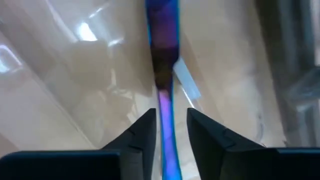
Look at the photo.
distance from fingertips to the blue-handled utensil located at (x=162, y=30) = 6 centimetres
